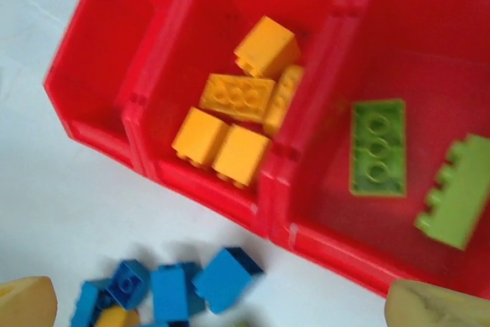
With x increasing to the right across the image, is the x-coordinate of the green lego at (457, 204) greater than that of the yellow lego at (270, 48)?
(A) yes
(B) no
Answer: (A)
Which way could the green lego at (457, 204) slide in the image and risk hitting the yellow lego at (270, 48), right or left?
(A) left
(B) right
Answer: (A)
